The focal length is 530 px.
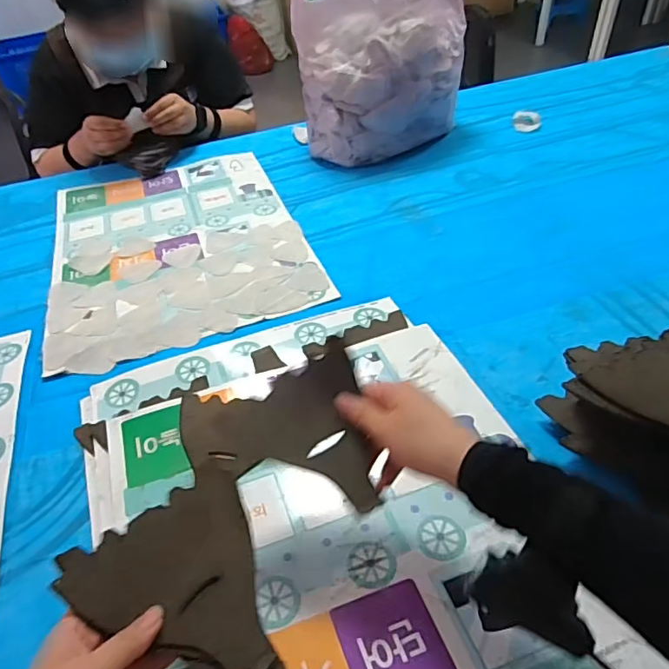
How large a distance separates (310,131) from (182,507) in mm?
790

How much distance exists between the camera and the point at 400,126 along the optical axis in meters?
0.94

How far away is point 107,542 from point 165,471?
0.16 m

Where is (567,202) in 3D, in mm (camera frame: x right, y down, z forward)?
(354, -201, 827)

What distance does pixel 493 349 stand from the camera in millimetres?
619

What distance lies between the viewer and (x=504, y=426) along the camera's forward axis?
0.53 metres

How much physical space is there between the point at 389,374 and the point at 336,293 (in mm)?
165

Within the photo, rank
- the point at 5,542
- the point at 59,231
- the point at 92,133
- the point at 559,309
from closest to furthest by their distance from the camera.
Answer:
the point at 5,542 → the point at 559,309 → the point at 59,231 → the point at 92,133

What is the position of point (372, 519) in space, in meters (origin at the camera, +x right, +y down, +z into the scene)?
(0.032, 0.163, 0.466)

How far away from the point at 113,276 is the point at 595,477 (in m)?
0.67

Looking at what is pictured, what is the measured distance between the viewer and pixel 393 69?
89.1 cm

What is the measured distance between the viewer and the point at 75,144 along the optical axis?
105.2 cm

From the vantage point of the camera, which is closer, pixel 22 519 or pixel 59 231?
pixel 22 519

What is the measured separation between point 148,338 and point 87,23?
61.2 centimetres

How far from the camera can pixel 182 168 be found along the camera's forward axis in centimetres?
101.6

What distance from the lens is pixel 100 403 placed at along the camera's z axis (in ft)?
1.91

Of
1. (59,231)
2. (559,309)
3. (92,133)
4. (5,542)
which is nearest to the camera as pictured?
(5,542)

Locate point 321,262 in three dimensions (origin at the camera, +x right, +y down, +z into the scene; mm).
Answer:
(-19, -102, 752)

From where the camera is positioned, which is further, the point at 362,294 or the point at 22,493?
the point at 362,294

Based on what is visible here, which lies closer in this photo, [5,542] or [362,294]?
[5,542]

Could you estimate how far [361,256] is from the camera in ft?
2.50

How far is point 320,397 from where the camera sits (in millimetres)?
432

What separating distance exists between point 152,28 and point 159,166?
308 mm
